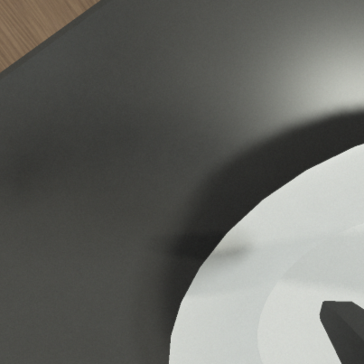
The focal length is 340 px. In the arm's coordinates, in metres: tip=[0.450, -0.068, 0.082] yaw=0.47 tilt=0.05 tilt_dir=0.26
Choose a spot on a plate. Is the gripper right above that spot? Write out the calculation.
Plate: at (313, 259)
Spot straight below the gripper: (130, 234)
Error right in the image ≈ 0.070 m
Error up in the image ≈ -0.008 m
Image right, in the arm's axes = (cos(yaw), sin(yaw)) = (cos(0.47), sin(0.47)) = (0.892, 0.453)
Image up, in the arm's axes = (-sin(yaw), cos(yaw)) = (-0.453, 0.892)
Move = error right · image right + error up · image up = 0.070 · (0.892, 0.453) + (-0.008) · (-0.453, 0.892) = (0.066, 0.025) m
Goal = tip + move = (0.450, -0.068) + (0.066, 0.025) = (0.516, -0.043) m
Distance to move = √(0.066² + 0.025²) = 0.071 m
Lined up (within 0.02 m)? 0.071 ≥ 0.02, so no
